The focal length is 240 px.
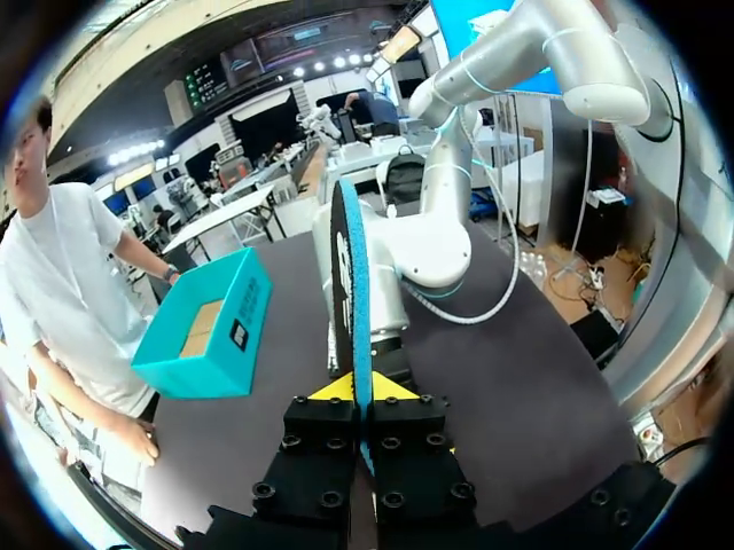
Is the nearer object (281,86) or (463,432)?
(463,432)

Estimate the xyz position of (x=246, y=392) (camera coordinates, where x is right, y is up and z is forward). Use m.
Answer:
(-0.234, -0.220, 0.401)

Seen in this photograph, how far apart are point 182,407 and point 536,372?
0.73 m

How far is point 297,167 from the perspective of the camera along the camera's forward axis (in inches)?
128.79

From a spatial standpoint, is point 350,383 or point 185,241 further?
point 185,241

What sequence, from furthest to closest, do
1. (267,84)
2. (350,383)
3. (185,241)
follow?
1. (267,84)
2. (185,241)
3. (350,383)

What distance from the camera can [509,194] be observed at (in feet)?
5.29

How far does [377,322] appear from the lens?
26.7 cm

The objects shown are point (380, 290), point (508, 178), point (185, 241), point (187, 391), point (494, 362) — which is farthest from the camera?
point (185, 241)

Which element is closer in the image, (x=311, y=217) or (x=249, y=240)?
(x=311, y=217)

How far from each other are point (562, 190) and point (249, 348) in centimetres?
207.7

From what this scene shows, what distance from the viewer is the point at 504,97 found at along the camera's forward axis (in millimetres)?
2132

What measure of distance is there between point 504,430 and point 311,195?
245.3 centimetres

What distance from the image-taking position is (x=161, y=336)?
473 mm

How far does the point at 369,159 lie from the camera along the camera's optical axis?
5.459 feet

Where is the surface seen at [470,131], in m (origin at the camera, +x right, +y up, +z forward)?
(0.230, 0.326, 0.418)

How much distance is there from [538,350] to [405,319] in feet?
0.91

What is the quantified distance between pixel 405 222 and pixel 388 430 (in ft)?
0.89

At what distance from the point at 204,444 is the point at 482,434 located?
501mm

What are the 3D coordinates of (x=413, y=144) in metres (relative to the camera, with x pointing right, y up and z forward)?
(0.394, 1.105, 1.726)

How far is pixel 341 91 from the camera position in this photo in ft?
15.88

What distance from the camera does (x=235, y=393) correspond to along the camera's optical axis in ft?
1.31

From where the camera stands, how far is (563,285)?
1.27 meters
